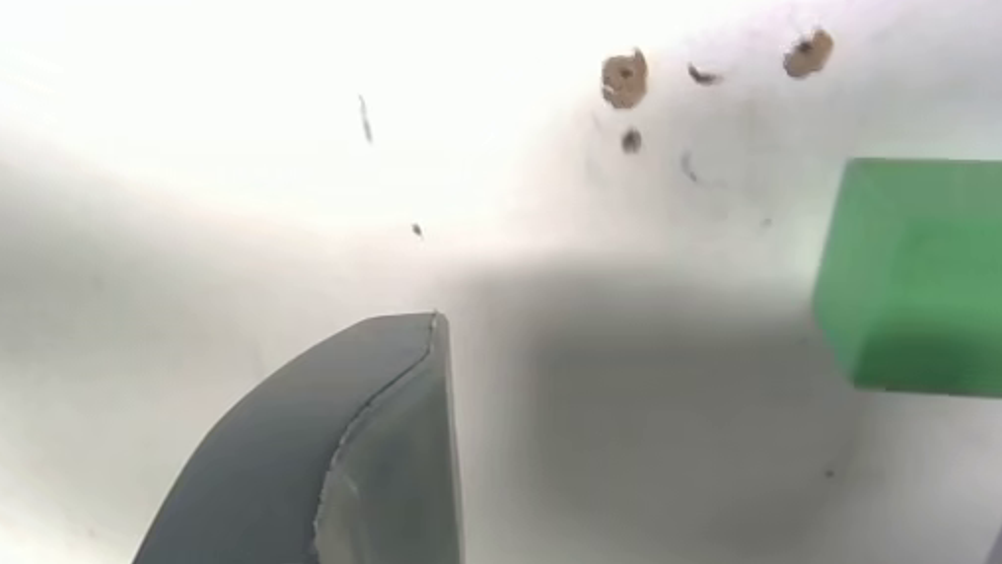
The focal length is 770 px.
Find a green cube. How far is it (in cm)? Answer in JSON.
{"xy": [945, 277], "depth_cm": 15.2}
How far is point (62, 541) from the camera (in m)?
0.310
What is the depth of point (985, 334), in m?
0.156
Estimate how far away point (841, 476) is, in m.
0.232
